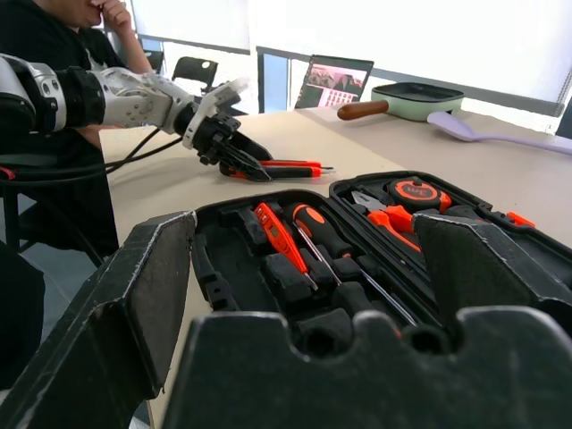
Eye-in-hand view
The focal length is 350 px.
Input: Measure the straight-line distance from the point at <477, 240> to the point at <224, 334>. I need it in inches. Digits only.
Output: 2.1
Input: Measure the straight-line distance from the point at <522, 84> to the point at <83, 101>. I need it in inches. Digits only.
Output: 35.7
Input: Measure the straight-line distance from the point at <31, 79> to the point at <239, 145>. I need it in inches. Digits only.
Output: 8.8
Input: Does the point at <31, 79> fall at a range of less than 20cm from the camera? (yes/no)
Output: No
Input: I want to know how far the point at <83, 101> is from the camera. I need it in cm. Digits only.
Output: 36.7
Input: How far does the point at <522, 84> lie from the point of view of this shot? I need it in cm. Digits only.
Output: 81.5
